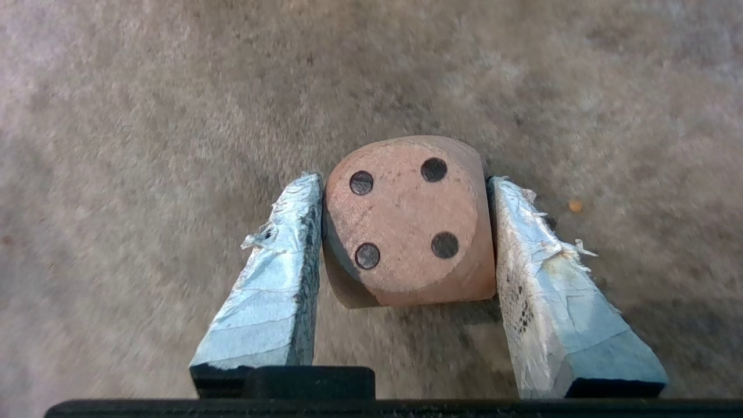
Query: The tan rounded-corner die: how wide? Roughly is fine.
Result: 5 cm
Query: What's the z-distance of the tan rounded-corner die from the camera? Roughly is fine.
Result: 11 cm
